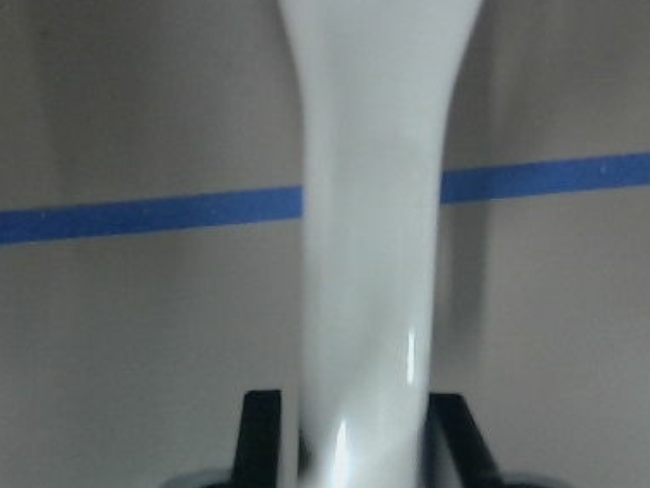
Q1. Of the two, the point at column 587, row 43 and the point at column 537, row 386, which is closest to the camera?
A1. The point at column 587, row 43.

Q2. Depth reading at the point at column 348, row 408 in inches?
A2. 5.7 inches.

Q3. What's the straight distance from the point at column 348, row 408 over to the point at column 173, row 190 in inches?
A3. 3.2 inches.

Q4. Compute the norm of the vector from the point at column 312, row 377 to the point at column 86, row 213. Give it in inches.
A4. 3.3 inches.

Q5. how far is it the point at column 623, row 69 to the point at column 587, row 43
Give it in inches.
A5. 0.5 inches.

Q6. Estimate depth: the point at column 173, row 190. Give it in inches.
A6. 7.8 inches.

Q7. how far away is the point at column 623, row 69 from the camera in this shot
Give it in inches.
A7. 7.5 inches.

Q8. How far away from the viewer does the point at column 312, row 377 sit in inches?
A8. 5.8 inches.

